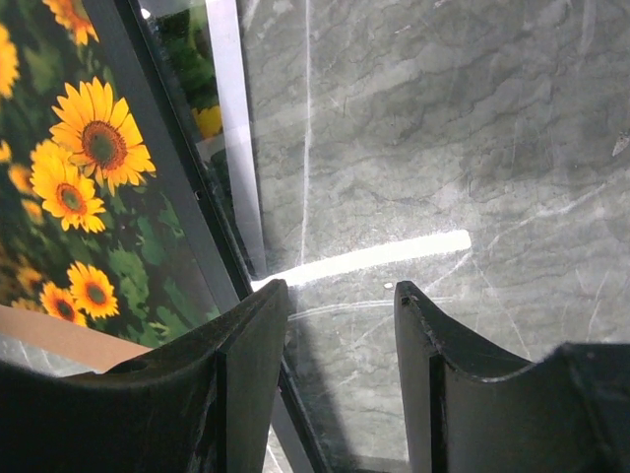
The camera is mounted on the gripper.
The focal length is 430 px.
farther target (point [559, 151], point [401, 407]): point [401, 407]
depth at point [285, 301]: 148 millimeters
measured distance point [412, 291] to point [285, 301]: 46 millimeters
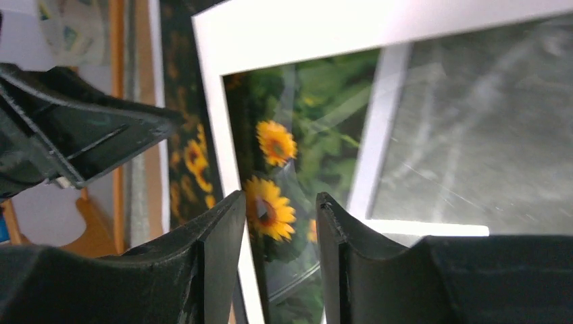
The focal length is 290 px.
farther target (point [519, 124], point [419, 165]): point [419, 165]
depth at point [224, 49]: 231 millimeters
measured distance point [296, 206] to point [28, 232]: 524 millimeters
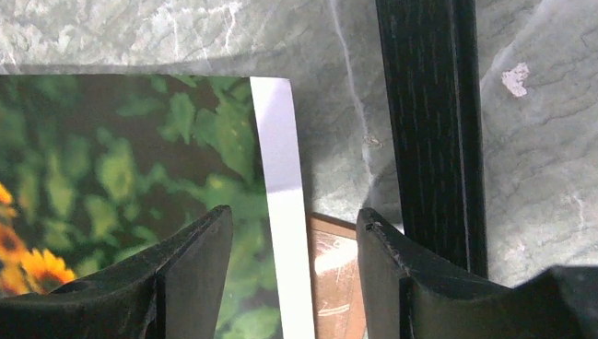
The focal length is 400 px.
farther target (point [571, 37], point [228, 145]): point [228, 145]
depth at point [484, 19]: 115 millimeters
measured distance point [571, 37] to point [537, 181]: 45 millimeters
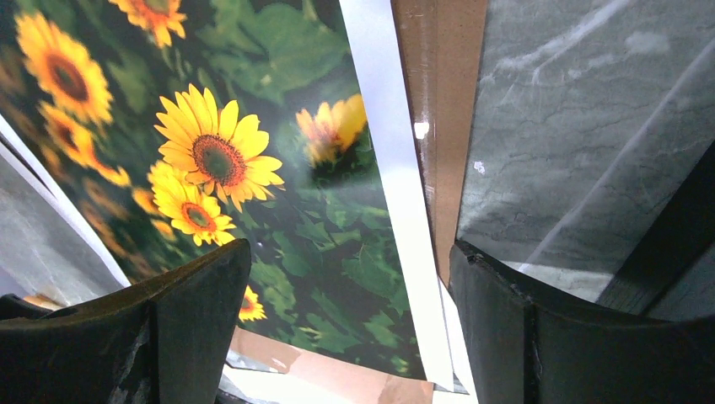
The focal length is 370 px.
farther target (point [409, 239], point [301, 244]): point [301, 244]
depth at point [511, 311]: 87 millimeters
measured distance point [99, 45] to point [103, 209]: 144 millimeters
